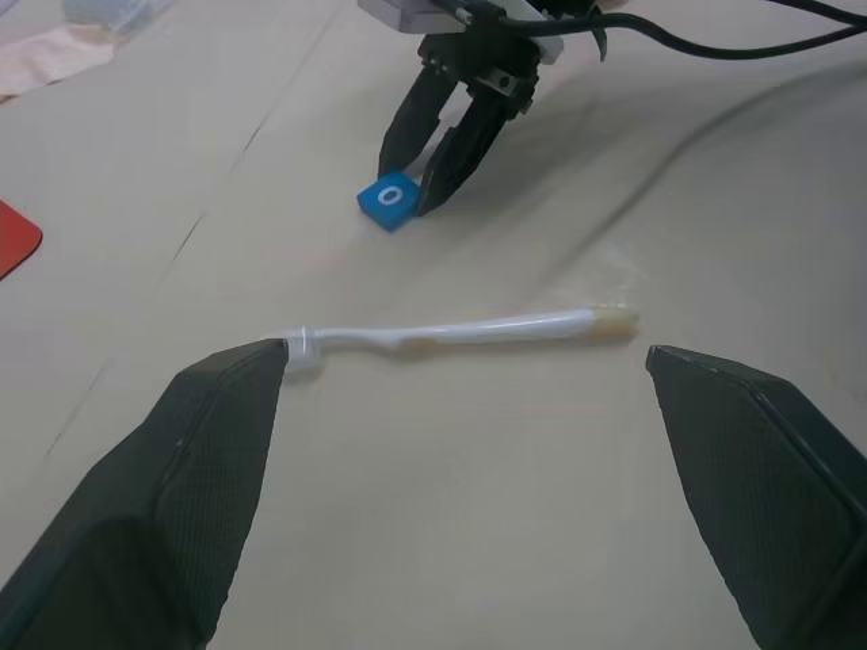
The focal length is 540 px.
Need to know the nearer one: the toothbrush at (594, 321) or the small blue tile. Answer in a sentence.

Of the toothbrush at (594, 321) and the small blue tile, the one in front from the camera's view is the toothbrush.

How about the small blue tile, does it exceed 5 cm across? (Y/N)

N

